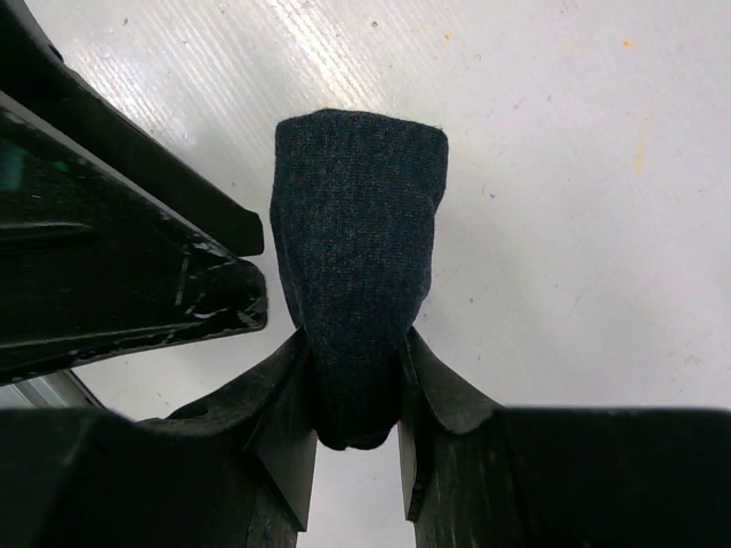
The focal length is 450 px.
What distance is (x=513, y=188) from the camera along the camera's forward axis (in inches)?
11.02

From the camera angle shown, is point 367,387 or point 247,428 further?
point 367,387

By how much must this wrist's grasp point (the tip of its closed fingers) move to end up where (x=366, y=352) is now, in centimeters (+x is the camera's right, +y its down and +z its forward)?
(0.3, 0.1, -3.9)

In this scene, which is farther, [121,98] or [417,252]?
[121,98]

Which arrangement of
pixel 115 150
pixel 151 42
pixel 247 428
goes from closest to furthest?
pixel 247 428 → pixel 115 150 → pixel 151 42

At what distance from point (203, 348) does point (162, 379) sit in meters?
0.035

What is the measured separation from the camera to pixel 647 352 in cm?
30.2

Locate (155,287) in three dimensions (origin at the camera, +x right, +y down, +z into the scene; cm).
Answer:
(-4.2, 0.3, 8.6)

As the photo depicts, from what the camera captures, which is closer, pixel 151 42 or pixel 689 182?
pixel 151 42

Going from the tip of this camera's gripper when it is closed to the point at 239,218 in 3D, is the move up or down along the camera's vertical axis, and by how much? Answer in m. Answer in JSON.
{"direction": "up", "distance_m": 0.036}

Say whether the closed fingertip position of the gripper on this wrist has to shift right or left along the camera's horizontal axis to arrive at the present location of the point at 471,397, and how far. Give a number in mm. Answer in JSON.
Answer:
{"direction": "right", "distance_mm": 23}

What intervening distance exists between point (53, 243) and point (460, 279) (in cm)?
23.8

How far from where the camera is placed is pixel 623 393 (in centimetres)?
30.6

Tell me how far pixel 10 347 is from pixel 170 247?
3.3 centimetres

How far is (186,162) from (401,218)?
0.209 metres

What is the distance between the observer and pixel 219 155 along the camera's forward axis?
10.58 inches

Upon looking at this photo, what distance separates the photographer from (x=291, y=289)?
11.6cm

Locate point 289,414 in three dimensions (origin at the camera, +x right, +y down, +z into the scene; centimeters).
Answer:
(-1.7, 2.8, 8.7)

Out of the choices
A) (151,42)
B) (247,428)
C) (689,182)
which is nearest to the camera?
(247,428)

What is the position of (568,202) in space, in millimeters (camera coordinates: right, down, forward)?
(123, -44, 283)

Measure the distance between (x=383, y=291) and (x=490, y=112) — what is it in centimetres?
20.5

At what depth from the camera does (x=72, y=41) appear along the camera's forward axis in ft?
0.836

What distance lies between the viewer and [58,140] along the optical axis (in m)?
0.073

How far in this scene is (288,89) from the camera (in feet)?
0.867

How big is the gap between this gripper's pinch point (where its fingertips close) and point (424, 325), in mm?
148

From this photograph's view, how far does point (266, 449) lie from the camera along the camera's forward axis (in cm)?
7.0

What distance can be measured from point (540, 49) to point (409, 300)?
0.748 ft
